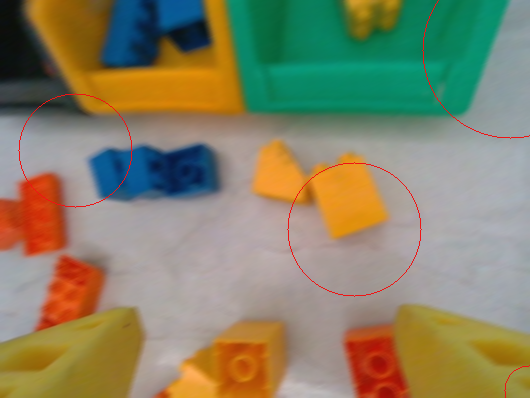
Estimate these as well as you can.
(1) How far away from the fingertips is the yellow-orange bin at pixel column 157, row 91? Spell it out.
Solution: one hundred sixty-seven millimetres
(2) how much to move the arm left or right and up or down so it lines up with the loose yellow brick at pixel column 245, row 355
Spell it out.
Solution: left: ten millimetres; down: eighty-one millimetres
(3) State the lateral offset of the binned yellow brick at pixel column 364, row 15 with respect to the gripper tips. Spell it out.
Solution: right: fifty-seven millimetres
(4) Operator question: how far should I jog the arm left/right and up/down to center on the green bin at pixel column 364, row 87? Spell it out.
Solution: right: fifty-three millimetres; up: fifty millimetres
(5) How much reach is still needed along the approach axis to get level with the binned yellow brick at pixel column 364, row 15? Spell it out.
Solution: one hundred forty-four millimetres
